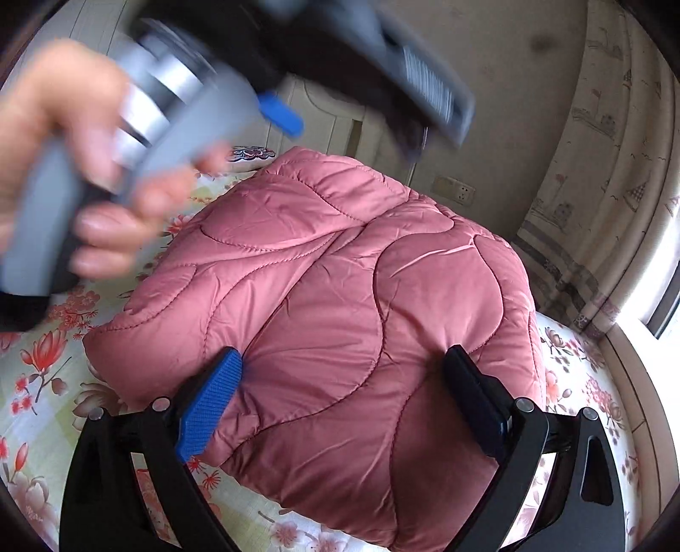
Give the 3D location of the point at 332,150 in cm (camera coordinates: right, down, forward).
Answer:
(-4.1, -60.8, 112.1)

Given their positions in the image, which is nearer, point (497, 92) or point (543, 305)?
point (543, 305)

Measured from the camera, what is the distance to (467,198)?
3.218 feet

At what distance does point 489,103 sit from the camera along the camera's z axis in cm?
78.9

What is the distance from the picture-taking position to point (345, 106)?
3.309ft

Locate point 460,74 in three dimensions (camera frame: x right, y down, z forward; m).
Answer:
(0.500, -0.879, 0.782)

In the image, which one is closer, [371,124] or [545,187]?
[545,187]

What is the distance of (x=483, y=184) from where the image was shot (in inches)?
36.75

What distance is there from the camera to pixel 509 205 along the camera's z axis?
914 mm

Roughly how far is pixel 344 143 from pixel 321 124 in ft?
0.516

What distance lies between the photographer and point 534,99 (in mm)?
684

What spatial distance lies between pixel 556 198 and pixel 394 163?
682 millimetres

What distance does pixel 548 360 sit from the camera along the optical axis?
0.263 m

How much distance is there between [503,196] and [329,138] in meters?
0.813

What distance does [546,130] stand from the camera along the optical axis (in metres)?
0.717

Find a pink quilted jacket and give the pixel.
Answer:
(323, 305)

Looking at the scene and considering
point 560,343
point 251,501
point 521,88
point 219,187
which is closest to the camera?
point 251,501

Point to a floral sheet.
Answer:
[38,373]

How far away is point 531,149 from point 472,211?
1.308ft
